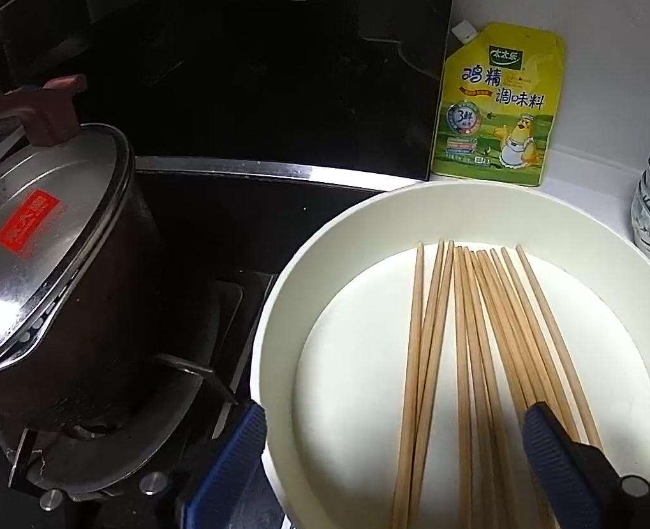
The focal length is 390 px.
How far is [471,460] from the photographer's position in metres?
0.195

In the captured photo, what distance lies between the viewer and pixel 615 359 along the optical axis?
224mm

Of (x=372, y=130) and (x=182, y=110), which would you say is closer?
(x=372, y=130)

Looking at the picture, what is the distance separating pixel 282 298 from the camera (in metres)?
0.220

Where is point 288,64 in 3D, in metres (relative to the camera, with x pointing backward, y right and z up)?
(-0.327, -0.040, 0.183)

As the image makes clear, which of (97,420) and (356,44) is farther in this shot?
(356,44)

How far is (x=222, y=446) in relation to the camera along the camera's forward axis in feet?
0.282

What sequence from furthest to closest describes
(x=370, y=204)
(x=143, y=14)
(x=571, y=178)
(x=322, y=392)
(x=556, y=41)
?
(x=571, y=178), (x=143, y=14), (x=556, y=41), (x=370, y=204), (x=322, y=392)

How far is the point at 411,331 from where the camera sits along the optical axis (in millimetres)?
255

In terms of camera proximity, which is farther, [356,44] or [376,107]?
[376,107]

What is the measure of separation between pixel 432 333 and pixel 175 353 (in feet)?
0.549

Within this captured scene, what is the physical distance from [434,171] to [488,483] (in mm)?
319

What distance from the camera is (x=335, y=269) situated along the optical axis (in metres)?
0.266

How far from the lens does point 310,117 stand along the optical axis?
0.363m

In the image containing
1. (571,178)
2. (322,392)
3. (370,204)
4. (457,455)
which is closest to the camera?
(457,455)

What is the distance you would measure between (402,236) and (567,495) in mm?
235

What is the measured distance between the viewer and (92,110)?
0.427m

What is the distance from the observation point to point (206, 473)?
7.6cm

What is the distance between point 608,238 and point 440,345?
15.4 cm

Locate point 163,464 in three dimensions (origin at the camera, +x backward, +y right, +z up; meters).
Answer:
(-0.219, -0.112, -0.125)

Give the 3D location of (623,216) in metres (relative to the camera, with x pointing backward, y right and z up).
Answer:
(-0.353, 0.338, 0.065)

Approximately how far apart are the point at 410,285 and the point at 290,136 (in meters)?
0.206

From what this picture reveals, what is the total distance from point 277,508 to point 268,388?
0.083m
